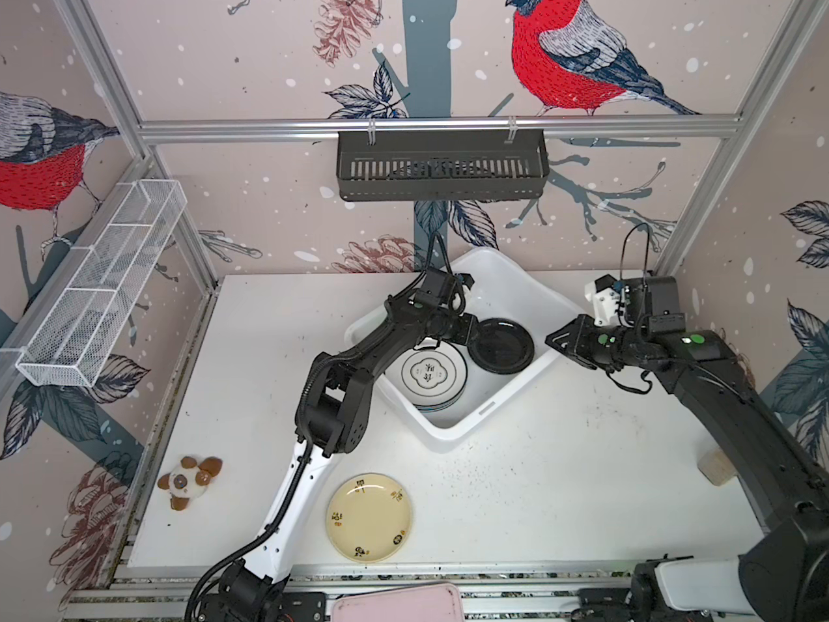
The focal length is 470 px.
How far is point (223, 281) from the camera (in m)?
1.247
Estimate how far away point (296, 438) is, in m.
0.684
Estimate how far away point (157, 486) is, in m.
0.884
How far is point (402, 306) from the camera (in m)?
0.839
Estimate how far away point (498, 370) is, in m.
1.035
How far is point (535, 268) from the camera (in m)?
1.260
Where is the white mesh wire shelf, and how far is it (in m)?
(104, 271), 0.817 m
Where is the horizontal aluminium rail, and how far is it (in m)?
(435, 129), 0.923 m
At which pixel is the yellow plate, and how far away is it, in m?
(369, 517), 0.851 m
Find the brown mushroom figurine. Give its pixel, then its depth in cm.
(185, 479), 86.3 cm
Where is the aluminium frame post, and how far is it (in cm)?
(153, 172), 98.3 cm
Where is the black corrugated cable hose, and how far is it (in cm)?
(263, 532), 66.5 cm
